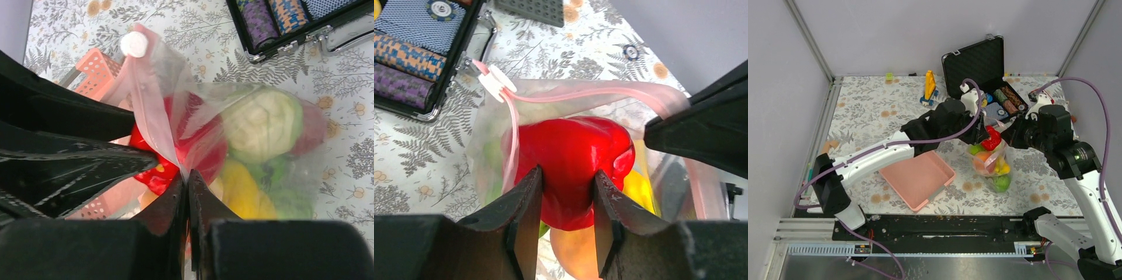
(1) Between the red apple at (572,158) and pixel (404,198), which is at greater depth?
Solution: pixel (404,198)
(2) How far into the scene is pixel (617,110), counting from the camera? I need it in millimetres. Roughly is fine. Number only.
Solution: 497
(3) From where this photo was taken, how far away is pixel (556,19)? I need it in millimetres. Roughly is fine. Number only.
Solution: 480
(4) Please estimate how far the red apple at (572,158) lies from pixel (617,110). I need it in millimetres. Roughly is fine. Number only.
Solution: 387
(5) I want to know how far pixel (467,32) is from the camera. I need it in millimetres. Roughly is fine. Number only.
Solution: 385
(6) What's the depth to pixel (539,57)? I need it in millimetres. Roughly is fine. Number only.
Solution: 462
